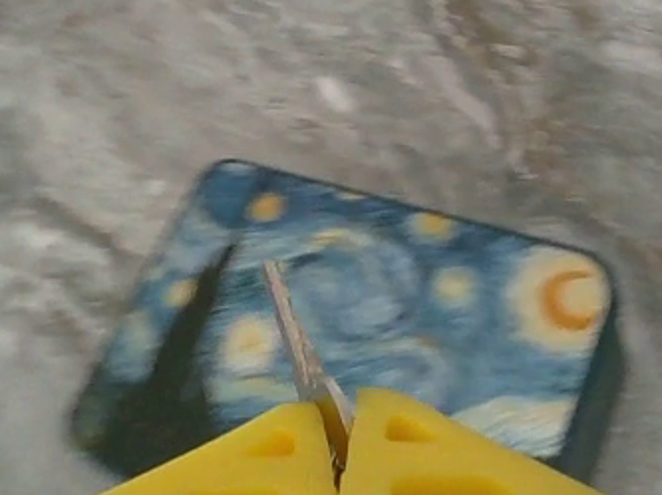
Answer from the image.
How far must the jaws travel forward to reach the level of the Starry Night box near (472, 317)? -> 13.3 cm
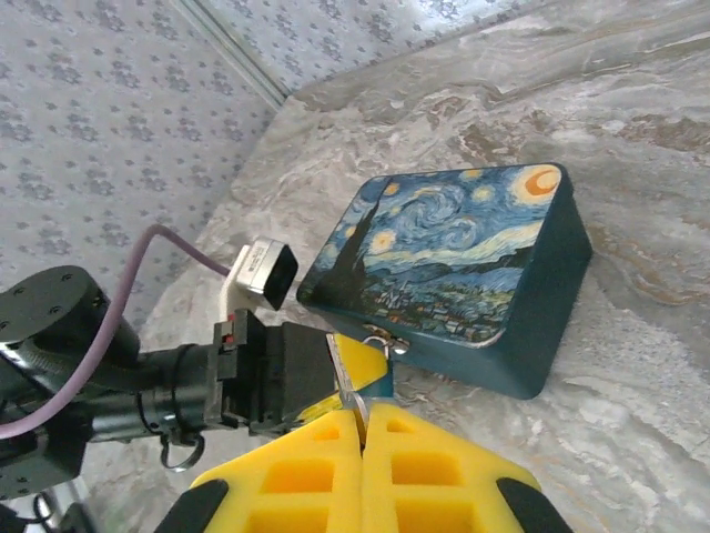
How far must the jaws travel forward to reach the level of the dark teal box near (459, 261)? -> 15.3 cm
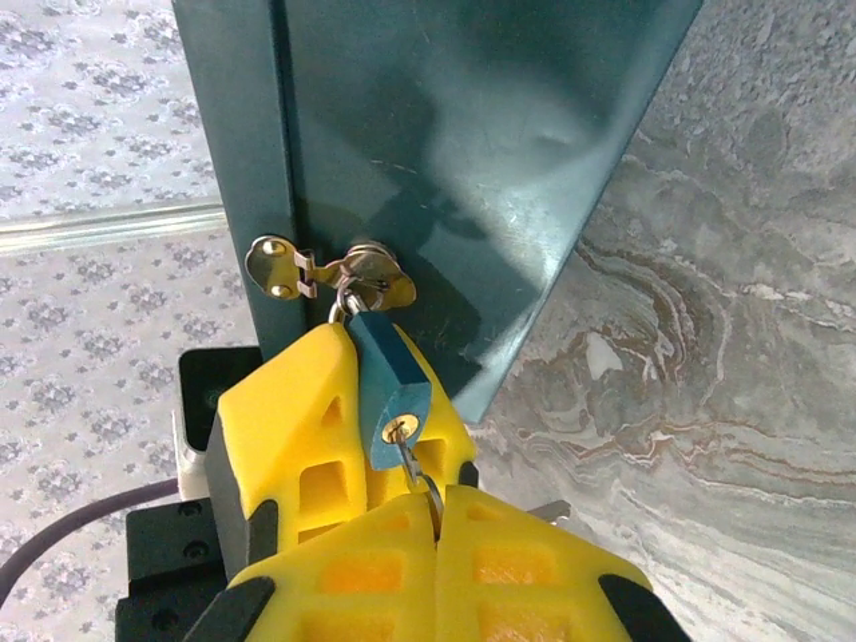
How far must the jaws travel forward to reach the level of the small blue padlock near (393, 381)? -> 1.7 cm
